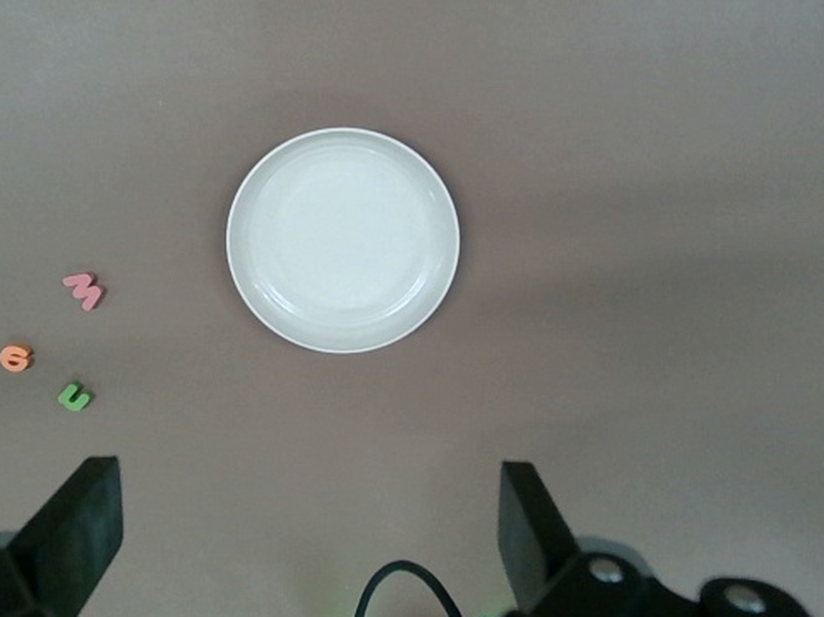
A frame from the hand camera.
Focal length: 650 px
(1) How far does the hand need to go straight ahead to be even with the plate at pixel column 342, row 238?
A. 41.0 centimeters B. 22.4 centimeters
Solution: A. 41.0 centimeters
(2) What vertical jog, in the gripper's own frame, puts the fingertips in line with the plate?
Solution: Up 1.5 centimeters.
